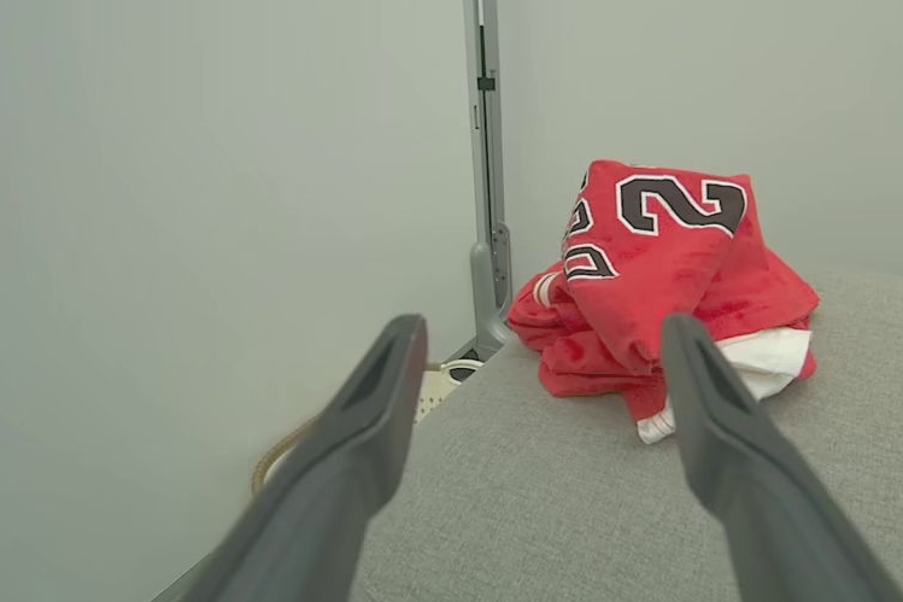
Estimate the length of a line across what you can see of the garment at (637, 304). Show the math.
Physical size ≈ 17.2 cm
Edge pixels: (541, 359), (760, 235)
Size in pixels = √((760 - 541)² + (359 - 235)²) = 252 px
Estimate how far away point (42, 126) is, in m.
0.411
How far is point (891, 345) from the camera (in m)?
0.398
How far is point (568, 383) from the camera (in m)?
0.373
